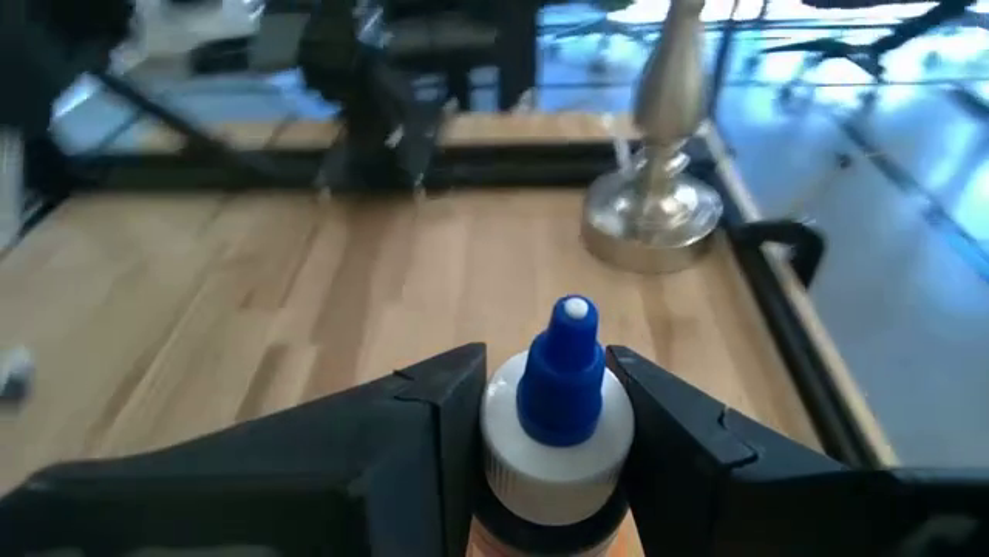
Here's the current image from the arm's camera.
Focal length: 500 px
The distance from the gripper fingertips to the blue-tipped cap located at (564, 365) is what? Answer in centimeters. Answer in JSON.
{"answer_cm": 3.5}
